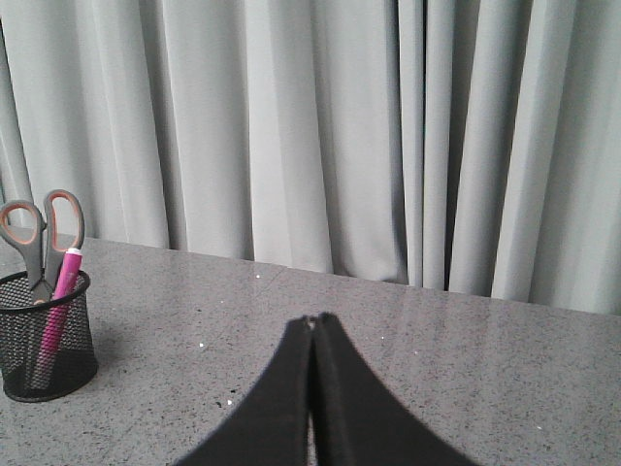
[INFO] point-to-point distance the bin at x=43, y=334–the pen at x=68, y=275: 6.4 cm.
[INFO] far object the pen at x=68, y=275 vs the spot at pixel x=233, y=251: The spot at pixel x=233, y=251.
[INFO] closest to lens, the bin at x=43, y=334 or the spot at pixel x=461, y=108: The bin at x=43, y=334.
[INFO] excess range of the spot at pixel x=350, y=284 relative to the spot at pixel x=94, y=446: 29.6 cm.
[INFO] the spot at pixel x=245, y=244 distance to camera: 78.5 cm.
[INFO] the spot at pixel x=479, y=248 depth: 65.5 cm.
